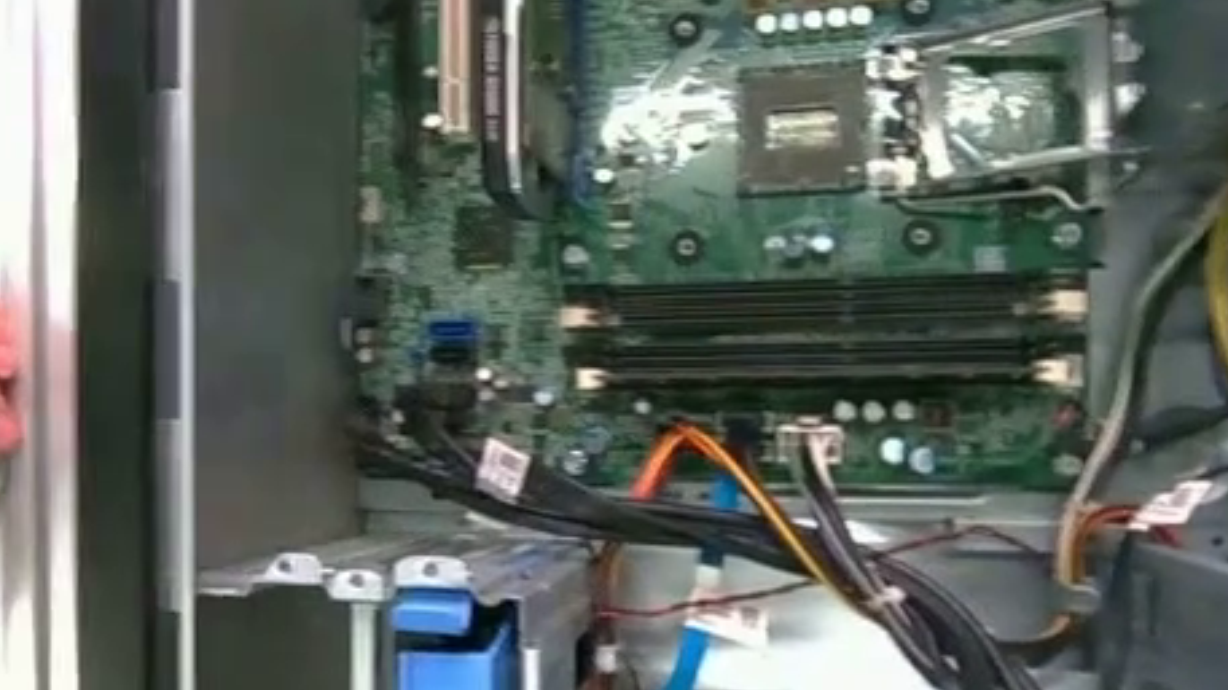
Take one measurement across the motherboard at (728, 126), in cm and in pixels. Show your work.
Physical size ≈ 24.5 cm
Opposite edges: (363, 118), (1104, 135)
Apparent size = sqrt((1104 - 363)^2 + (135 - 118)^2) = 741 px
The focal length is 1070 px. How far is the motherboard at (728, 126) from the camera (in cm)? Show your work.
Depth = focal length * physical size / apparent size = 1070 * 24.5 / 741 = 35.4 cm
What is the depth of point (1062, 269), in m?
0.331
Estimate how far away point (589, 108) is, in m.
0.371
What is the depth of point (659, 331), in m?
0.359
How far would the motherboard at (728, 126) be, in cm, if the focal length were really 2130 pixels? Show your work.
Depth = focal length * physical size / apparent size = 2130 * 24.5 / 741 = 70.4 cm
